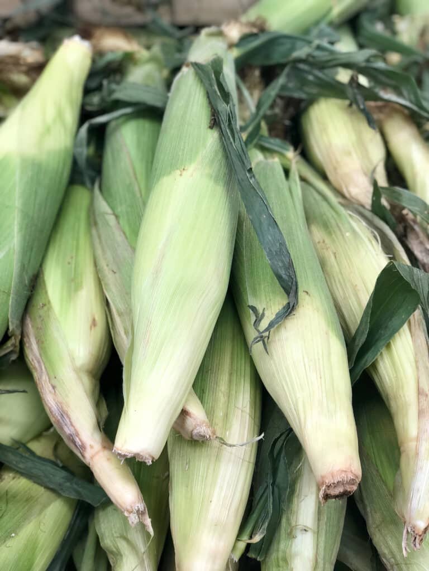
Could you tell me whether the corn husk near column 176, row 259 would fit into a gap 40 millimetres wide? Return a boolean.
False
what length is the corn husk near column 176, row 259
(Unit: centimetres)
24.8 centimetres
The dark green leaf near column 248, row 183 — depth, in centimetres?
45.8 centimetres
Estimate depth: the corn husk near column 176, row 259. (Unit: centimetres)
43.7 centimetres
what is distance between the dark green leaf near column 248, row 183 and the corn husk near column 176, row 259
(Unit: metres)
0.065 metres
